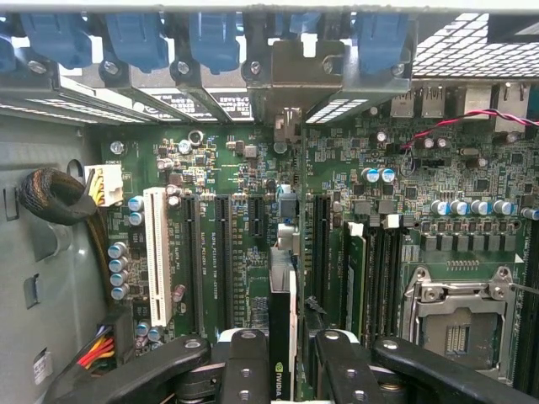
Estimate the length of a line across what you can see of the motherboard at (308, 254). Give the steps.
Real span ≈ 27.0 cm
Edge pixels: (111, 269), (529, 238)
Span in the image = √((529 − 111)² + (269 − 238)²) = 419 px
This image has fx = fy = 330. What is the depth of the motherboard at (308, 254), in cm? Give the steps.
Depth = focal length × real span / span in the image = 330 × 27.0 / 419 = 21.3 cm
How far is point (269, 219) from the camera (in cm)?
21.0
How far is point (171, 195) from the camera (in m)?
0.200
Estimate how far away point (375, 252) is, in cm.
21.1
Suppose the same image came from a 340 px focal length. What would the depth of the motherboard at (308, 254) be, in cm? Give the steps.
Depth = focal length × real span / span in the image = 340 × 27.0 / 419 = 21.9 cm
